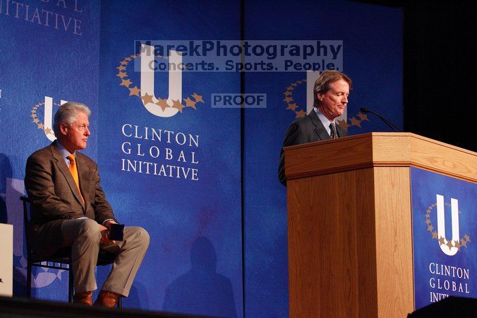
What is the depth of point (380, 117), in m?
6.45
